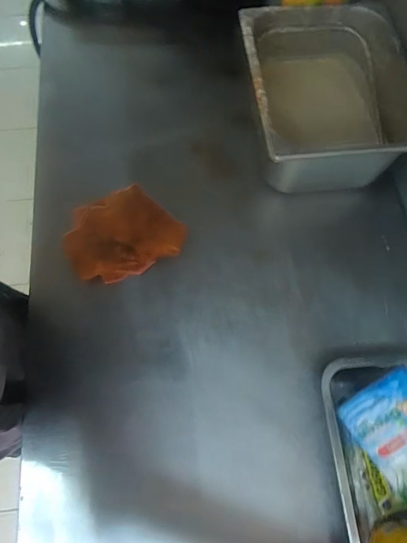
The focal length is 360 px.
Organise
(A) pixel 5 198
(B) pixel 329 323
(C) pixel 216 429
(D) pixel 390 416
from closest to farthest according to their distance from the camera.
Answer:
(D) pixel 390 416 → (C) pixel 216 429 → (B) pixel 329 323 → (A) pixel 5 198

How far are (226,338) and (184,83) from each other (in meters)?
0.521

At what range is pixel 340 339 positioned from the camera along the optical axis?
56.1 cm

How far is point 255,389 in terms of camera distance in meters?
0.535

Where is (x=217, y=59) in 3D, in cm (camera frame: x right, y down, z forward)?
(2.9, -44.7, 75.1)

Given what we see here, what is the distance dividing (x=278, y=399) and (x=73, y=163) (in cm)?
58.1

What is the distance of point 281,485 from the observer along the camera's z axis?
48.8 cm

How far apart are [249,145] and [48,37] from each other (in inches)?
20.84

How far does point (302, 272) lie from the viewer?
58.3 centimetres

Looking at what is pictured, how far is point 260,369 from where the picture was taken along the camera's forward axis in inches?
21.52

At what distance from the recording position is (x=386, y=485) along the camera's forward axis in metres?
0.480

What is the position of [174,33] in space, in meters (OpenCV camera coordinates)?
(-0.066, -0.539, 0.805)

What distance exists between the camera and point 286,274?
1.917 feet

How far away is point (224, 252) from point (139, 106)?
357 millimetres

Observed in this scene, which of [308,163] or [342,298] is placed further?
[342,298]

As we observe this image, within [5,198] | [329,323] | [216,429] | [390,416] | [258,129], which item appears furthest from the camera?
[5,198]

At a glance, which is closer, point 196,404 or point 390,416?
point 390,416

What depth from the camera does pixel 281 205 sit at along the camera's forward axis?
691 millimetres

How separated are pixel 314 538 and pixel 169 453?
22.4 centimetres

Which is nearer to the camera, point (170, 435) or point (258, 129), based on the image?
point (170, 435)

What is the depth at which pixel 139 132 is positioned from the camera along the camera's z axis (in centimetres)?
70.1

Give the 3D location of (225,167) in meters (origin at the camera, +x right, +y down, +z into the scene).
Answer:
(0.044, -0.203, 0.693)

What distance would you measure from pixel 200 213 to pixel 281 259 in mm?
226
